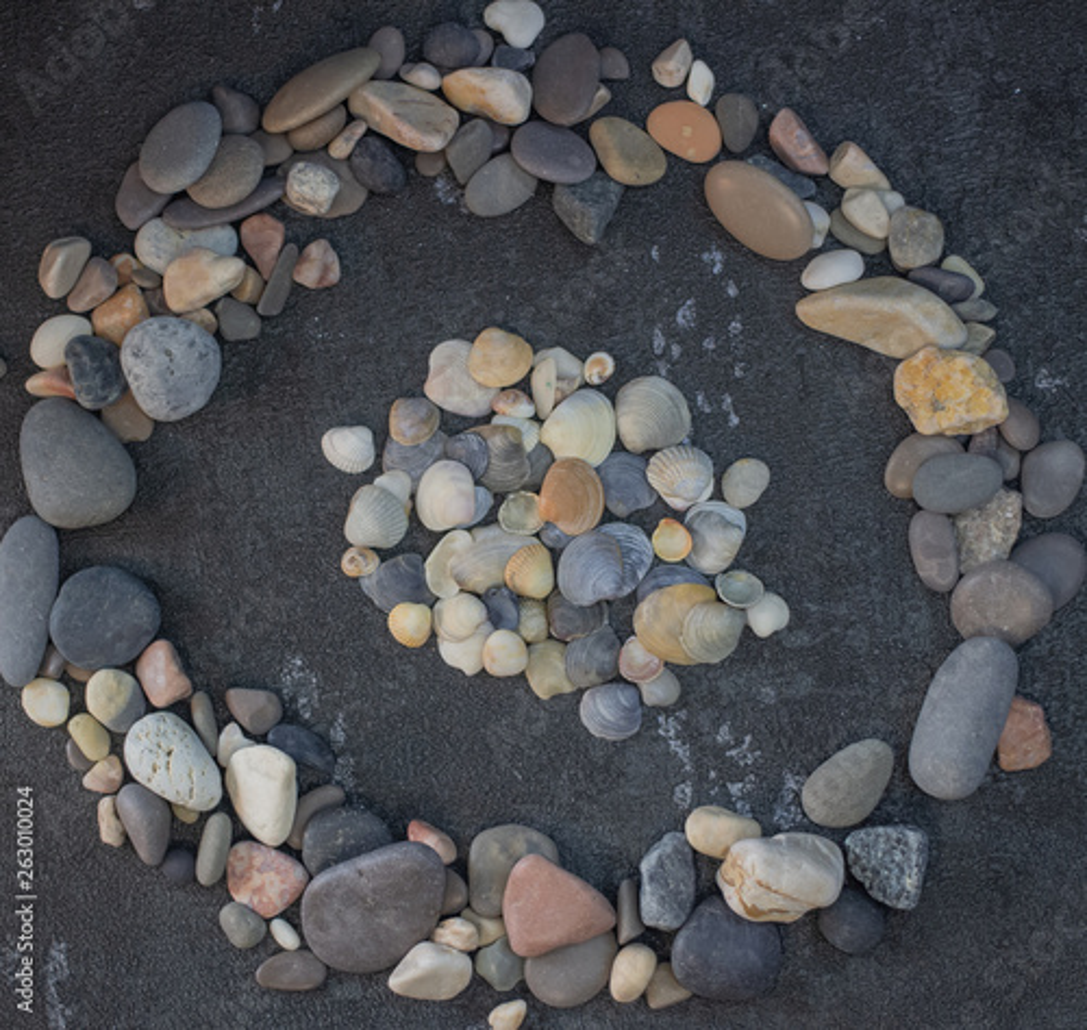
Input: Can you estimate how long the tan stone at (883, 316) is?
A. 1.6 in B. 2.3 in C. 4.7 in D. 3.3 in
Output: B
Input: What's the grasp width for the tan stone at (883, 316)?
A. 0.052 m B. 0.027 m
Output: B
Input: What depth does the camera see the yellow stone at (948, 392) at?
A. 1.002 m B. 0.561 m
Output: B
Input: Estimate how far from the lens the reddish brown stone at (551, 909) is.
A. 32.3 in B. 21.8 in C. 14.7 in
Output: B
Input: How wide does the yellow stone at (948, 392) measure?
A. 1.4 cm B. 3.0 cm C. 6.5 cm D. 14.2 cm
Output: B
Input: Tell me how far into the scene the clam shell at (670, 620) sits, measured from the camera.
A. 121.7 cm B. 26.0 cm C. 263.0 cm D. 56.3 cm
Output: D
